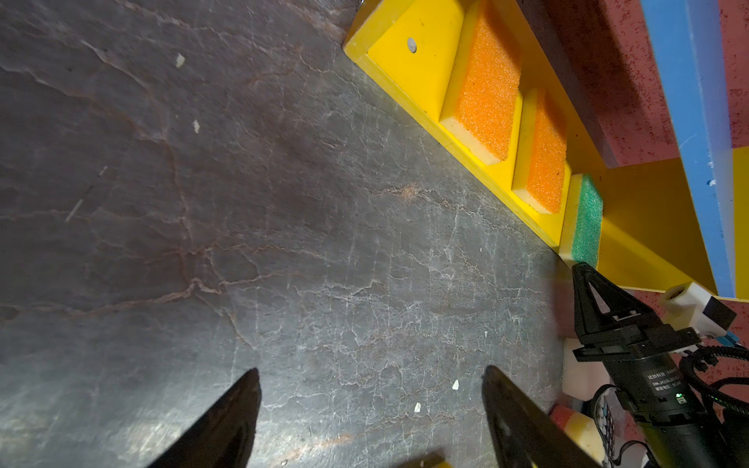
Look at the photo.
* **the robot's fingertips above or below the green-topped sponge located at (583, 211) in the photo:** below
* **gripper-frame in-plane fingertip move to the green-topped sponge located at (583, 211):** right: 11.2 in and down: 1.8 in
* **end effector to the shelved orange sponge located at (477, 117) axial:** 6.5 in
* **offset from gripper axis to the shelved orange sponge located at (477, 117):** right: 3.4 in and up: 2.7 in
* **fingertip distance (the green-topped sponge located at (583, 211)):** 15.2 in
